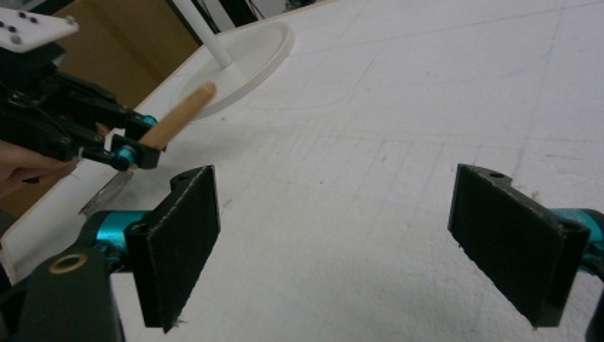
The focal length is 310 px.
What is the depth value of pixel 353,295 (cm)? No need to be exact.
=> 15 centimeters.
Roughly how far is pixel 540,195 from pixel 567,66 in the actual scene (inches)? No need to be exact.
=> ~4 inches
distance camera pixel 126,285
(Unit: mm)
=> Roughly 242 millimeters.
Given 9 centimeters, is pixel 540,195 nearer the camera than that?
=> No
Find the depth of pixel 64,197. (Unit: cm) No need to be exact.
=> It's 45 centimeters away.
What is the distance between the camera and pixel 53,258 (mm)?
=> 61 millimeters, roughly.
